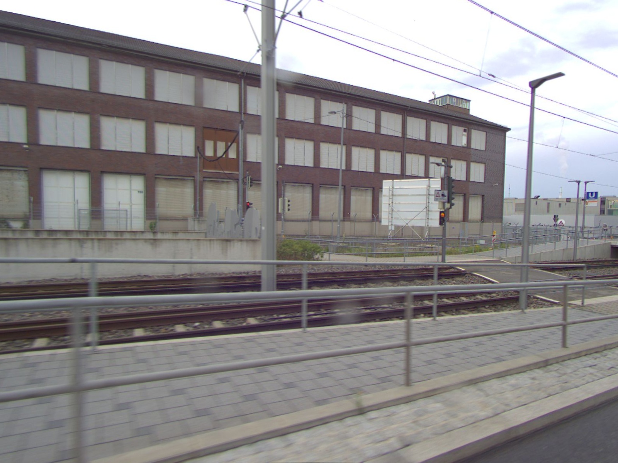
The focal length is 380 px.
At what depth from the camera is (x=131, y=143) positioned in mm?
32387

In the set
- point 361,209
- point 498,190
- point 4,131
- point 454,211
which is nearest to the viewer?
point 4,131

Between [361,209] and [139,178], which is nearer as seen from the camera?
[139,178]

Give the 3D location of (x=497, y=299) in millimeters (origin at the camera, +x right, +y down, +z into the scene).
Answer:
(4692, 1628, 9361)

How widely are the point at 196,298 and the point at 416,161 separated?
43.5 meters

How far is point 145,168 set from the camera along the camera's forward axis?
32.9m

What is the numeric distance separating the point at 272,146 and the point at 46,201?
94.8ft

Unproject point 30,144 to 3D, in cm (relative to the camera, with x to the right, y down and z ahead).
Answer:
(-2111, -634, 2922)

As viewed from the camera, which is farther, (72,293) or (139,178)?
(139,178)

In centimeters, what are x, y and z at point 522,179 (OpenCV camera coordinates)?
(431, -101, 761)

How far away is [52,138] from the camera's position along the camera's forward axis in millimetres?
29911

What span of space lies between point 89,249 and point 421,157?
4353cm

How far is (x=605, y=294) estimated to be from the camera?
9368 millimetres

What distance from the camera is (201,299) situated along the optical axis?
8.42m

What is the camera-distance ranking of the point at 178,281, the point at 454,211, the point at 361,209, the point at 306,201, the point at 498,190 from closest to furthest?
1. the point at 178,281
2. the point at 306,201
3. the point at 361,209
4. the point at 454,211
5. the point at 498,190

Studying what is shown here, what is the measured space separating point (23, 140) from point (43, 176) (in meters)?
2.77

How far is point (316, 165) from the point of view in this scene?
4048 centimetres

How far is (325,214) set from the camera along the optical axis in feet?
137

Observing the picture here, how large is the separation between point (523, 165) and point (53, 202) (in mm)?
33363

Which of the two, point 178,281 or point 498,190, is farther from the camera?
point 498,190

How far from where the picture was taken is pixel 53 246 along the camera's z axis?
10651mm

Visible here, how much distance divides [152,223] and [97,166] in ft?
19.6

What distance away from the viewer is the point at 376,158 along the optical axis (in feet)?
146
